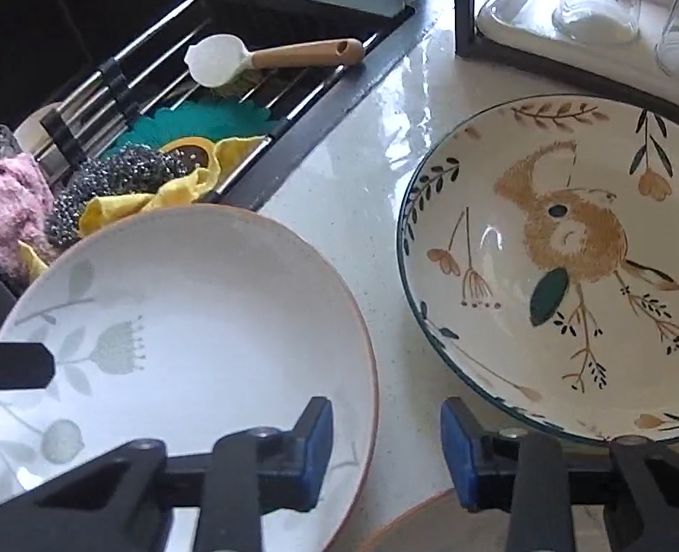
Report the depth value at pixel (494, 14). [centimetres]
Answer:
32.0 cm
Is the distance from the camera to pixel (634, 337) smaller than the distance from the camera to the white leaf-printed plate near (187, 340)?
Answer:
yes
Which is the more faraway one, pixel (5, 64) or pixel (348, 206)?
Answer:
pixel (5, 64)
